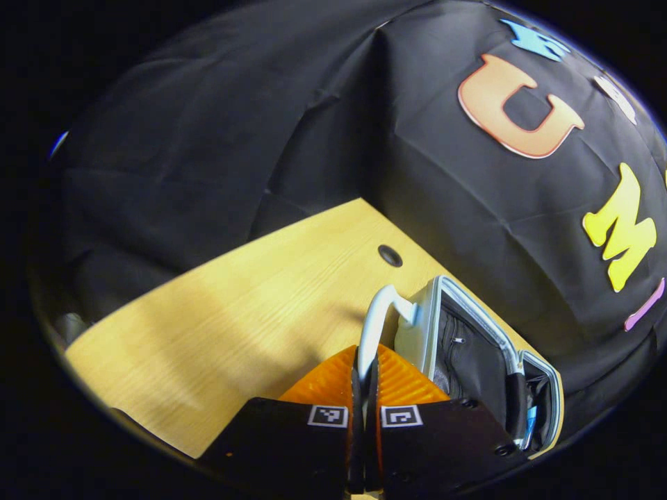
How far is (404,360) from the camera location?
0.109 meters

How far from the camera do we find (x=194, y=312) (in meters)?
0.126

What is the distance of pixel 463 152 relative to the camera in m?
0.331

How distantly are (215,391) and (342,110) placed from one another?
52.7 cm

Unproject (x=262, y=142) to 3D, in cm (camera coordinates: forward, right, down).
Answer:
(38.7, -15.6, -24.8)

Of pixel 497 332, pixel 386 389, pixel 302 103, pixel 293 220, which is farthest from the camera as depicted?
pixel 293 220

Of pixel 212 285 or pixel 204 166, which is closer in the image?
pixel 212 285

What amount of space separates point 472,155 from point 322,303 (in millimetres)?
401

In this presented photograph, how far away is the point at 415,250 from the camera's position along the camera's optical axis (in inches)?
16.88

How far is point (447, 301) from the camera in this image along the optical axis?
8.50 inches

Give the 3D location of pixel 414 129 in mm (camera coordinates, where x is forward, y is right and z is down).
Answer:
(353, 148, -273)

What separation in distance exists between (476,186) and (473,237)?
123 mm

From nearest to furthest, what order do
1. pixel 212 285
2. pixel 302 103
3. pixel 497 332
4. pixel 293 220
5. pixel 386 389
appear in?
pixel 386 389
pixel 212 285
pixel 497 332
pixel 302 103
pixel 293 220

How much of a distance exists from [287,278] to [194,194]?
1.239 feet

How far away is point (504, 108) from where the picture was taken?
0.249 meters

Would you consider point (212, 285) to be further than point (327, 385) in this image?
Yes

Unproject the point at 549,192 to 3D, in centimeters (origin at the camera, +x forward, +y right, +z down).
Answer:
(27.0, 42.9, -14.0)

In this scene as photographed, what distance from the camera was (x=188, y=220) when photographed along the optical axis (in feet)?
1.422

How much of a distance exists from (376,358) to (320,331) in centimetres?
7.2

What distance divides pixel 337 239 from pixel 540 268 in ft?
1.497

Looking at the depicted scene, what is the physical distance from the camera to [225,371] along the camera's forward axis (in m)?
0.108

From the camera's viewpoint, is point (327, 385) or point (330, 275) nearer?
point (327, 385)

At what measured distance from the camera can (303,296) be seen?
0.639ft
